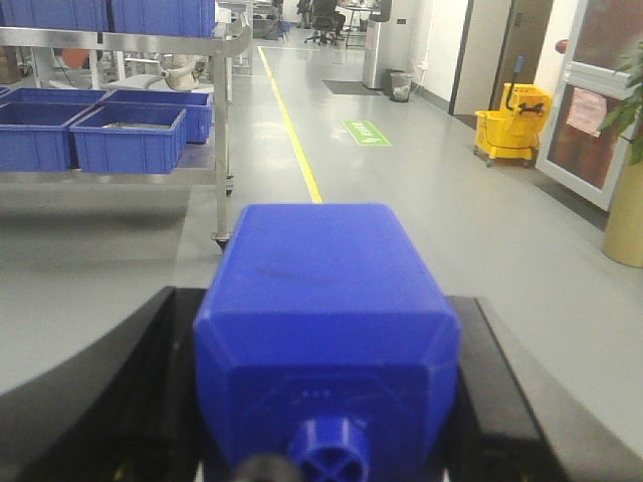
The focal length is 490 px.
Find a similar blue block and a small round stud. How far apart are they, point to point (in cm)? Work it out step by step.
Similar blue block: pixel (322, 281), depth: about 9.0 cm
Small round stud: pixel (330, 452), depth: about 7.4 cm
Difference across the image: about 2.3 cm
Depth difference = 9.0 - 7.4 = 1.6 cm
Total distance = sqrt(difference across the image^2 + depth difference^2) = sqrt(2.3^2 + 1.6^2) = 2.8 cm
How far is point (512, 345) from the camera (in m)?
0.09
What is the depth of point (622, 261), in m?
2.25
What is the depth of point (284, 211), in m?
0.12
